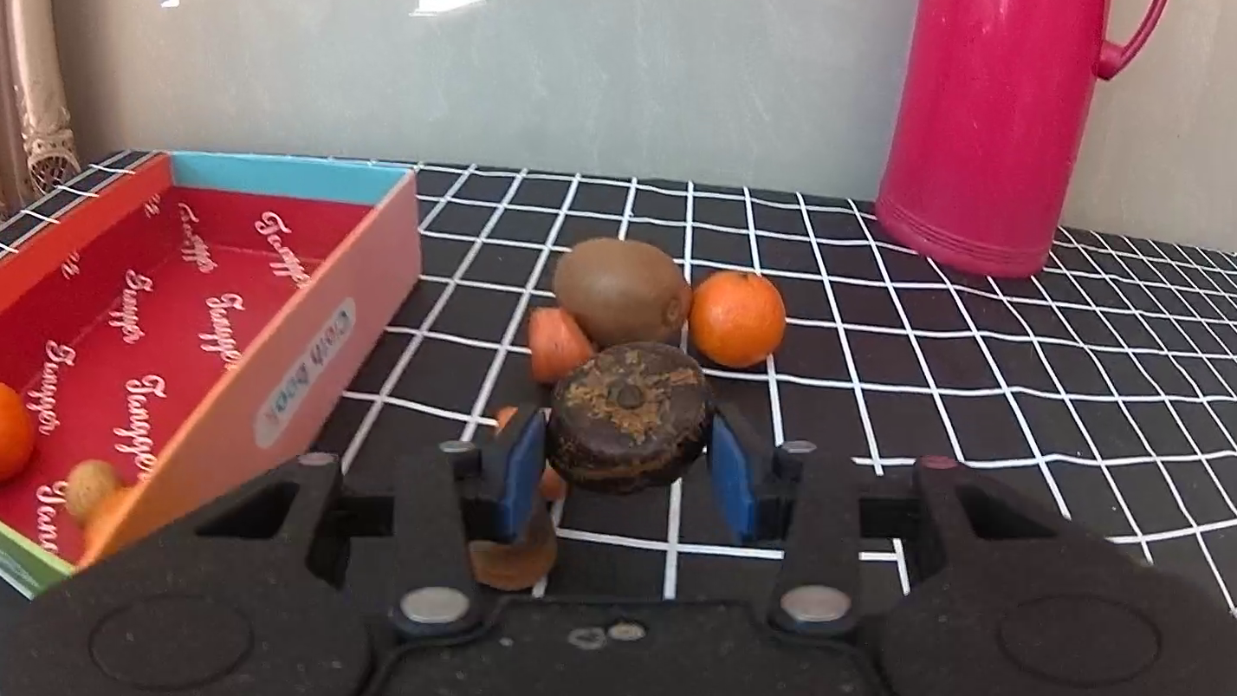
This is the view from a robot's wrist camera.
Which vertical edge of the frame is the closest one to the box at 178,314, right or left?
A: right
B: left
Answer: B
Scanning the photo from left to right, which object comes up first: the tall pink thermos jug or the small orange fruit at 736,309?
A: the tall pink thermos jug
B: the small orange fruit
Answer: B
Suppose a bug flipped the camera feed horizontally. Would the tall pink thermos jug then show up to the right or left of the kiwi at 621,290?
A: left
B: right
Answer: A
